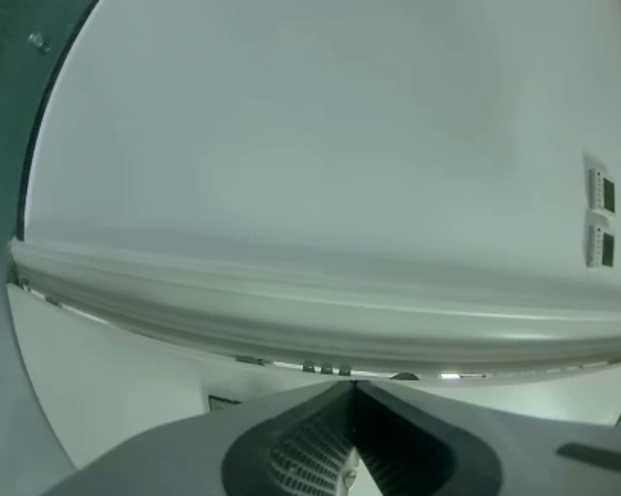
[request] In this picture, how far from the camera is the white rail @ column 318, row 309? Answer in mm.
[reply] 293 mm.
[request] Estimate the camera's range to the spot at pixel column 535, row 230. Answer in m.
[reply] The camera is 0.264 m from the spot at pixel column 535, row 230.
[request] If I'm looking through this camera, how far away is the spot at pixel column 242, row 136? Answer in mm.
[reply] Close to 321 mm.
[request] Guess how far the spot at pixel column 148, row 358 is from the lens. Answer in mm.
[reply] The camera is 312 mm from the spot at pixel column 148, row 358.
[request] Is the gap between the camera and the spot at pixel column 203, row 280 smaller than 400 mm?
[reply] Yes
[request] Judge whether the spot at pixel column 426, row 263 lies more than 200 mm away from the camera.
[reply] Yes
